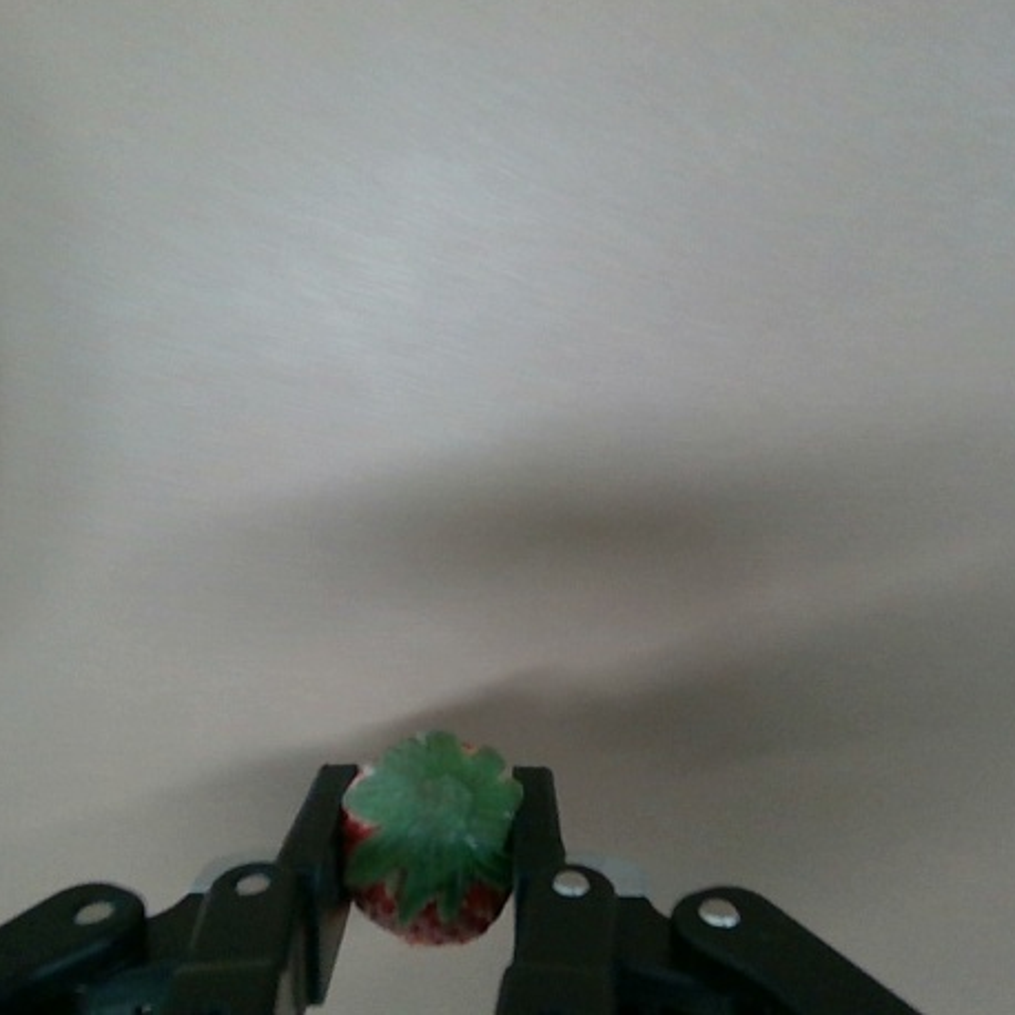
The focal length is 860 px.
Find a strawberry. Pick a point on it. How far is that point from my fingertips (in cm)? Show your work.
Where the fingertips would meet: at (431, 817), depth ≈ 16.4 cm
Strawberry: at (428, 849), depth ≈ 12.8 cm
Ahead = object depth − fingertip depth = 12.8 − 16.4 = -3.6 cm
Right of the fingertips ≈ 0.2 cm
Down from the fingertips ≈ -0.9 cm
Total distance = √(ahead² + right² + down²) = √((-3.6)² + 0.2² + (-0.9)²) = 3.7 cm
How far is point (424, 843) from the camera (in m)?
0.128
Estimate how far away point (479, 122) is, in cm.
18.1
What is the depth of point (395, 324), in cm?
18.7
